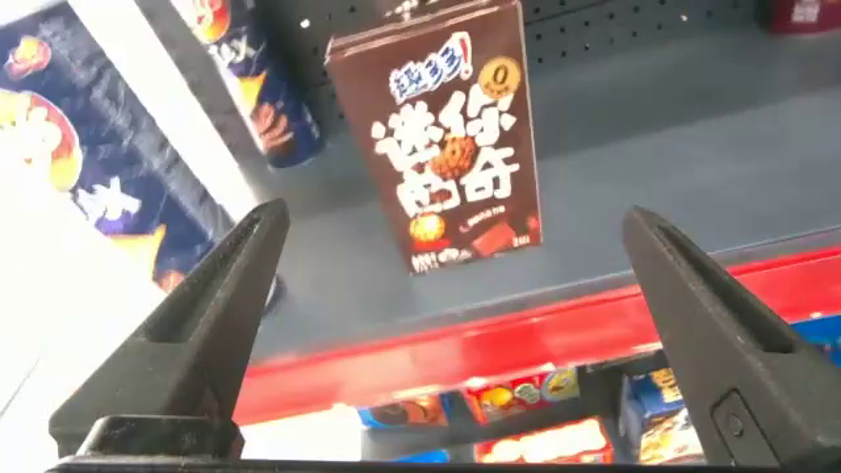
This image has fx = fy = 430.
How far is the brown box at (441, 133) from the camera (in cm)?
22.1
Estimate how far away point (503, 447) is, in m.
0.49
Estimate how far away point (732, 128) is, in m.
0.32
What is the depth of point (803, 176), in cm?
26.6
